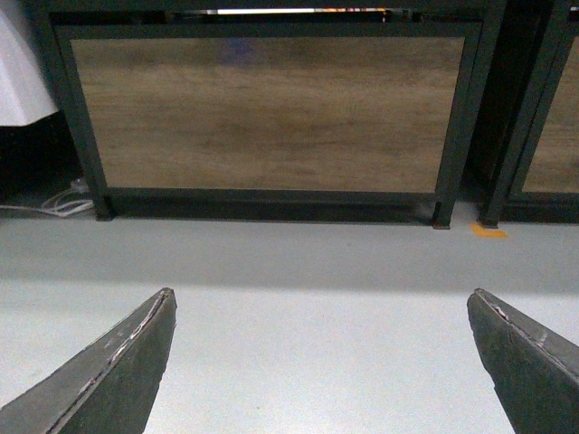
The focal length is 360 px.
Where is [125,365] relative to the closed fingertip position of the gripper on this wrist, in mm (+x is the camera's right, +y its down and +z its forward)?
(-42, 8, -26)

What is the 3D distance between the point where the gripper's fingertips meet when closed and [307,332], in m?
0.693

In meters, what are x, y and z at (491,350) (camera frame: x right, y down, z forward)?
(0.051, 0.032, 0.089)

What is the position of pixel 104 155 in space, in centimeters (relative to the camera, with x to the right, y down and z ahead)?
(-52.0, -18.5, 100.9)

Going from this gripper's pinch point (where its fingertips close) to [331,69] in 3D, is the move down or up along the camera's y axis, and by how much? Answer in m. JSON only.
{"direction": "up", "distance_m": 0.385}

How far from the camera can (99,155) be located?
101.2 centimetres

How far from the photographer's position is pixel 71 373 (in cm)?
6.8

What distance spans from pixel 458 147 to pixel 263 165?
517 mm

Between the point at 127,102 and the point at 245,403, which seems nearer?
the point at 245,403

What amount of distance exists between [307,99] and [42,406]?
2.953 feet

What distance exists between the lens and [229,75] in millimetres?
872

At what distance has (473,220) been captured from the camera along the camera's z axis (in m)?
1.127

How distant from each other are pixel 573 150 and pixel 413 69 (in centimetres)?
51.2

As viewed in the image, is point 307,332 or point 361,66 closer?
point 307,332

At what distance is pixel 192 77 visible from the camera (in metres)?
0.879

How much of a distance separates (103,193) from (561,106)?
1.280 meters

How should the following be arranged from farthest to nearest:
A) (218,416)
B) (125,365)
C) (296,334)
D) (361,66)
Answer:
(361,66)
(296,334)
(218,416)
(125,365)

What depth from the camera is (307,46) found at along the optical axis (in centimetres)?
83.2

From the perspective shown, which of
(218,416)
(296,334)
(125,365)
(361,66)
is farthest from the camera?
(361,66)

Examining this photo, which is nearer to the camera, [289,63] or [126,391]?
[126,391]

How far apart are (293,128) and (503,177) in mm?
619

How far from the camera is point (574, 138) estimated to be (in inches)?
37.08

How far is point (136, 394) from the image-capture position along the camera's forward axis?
0.080 metres

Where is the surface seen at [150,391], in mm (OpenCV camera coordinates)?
(-33, 41, 86)

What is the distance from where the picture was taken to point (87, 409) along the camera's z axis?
0.064 meters

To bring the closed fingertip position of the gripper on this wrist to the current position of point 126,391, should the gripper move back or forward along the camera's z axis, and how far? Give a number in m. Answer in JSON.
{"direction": "back", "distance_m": 0.025}

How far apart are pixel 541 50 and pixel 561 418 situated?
1.025m
